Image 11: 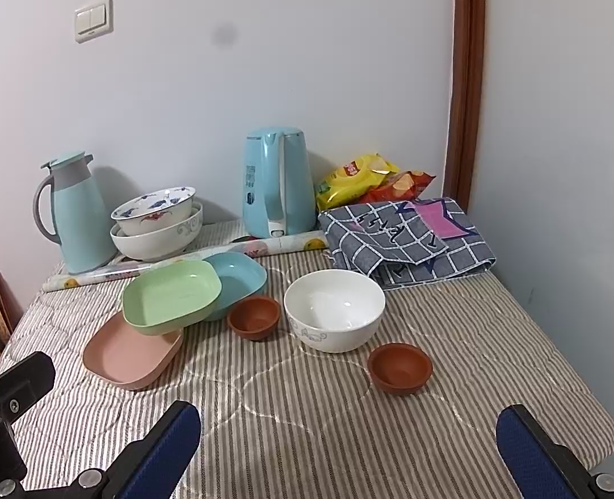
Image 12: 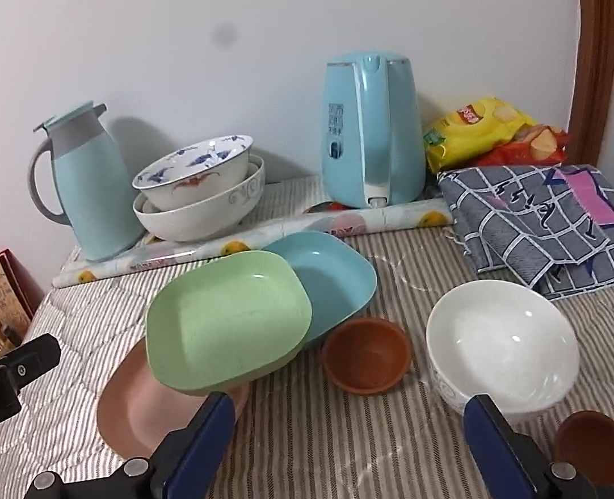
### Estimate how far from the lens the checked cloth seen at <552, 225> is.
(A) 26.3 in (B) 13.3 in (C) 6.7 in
(B) 13.3 in

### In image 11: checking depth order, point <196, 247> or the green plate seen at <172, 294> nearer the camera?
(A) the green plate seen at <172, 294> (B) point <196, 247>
(A) the green plate seen at <172, 294>

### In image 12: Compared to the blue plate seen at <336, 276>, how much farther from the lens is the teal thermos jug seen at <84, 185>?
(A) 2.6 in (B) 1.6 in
(A) 2.6 in

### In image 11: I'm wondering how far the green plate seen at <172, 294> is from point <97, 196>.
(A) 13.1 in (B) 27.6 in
(A) 13.1 in

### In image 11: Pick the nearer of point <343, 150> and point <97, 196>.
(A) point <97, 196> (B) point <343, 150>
(A) point <97, 196>

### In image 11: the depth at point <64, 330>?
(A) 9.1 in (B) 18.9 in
(B) 18.9 in

